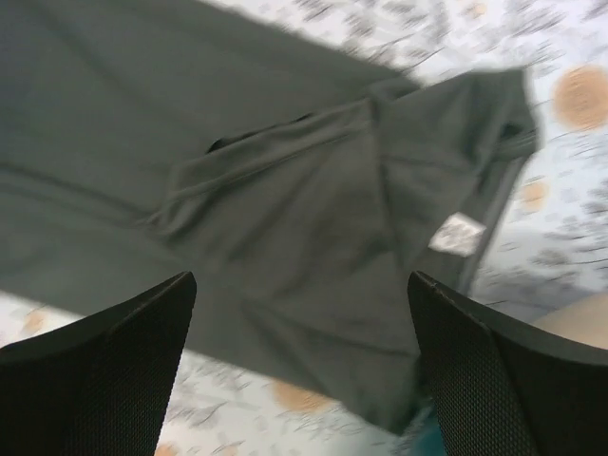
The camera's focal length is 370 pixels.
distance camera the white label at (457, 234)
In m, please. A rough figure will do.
0.25
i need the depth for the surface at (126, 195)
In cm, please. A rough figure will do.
25
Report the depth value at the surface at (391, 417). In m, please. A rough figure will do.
0.26
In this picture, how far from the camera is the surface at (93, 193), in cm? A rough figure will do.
25
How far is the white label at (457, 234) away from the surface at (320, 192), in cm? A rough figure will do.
10
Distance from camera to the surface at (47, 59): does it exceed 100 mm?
Yes.
